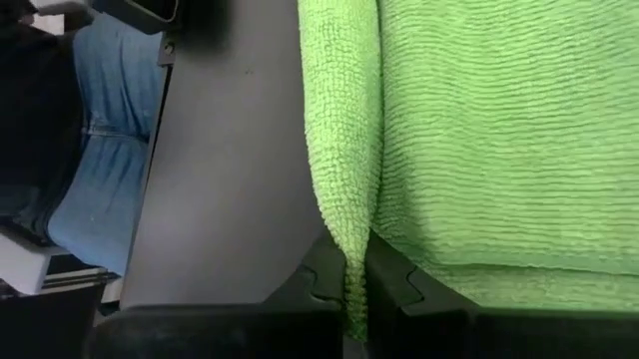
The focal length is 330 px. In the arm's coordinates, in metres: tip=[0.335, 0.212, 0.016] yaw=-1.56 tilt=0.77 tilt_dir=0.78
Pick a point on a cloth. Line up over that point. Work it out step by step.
Cloth: pixel (506, 195)
Where the gripper would land: (375, 236)
Error right in the picture ≈ 0.045 m
Error up in the picture ≈ 0.013 m
Picture right, in the arm's axes = (cos(yaw), sin(yaw)) = (cos(-1.56), sin(-1.56)) = (0.011, -1.000)
Picture up, in the arm's axes = (-sin(yaw), cos(yaw)) = (1.000, 0.011)
Move = error right × picture right + error up × picture up = 0.045 × (0.011, -1.000) + 0.013 × (1.000, 0.011) = (0.013, -0.045) m
Goal = tip + move = (0.335, 0.212) + (0.013, -0.045) = (0.348, 0.167) m
Length of the move = √(0.013² + (-0.045)²) = 0.047 m
Lined up before moving (within 0.02 m)? 0.047 ≥ 0.02, so no
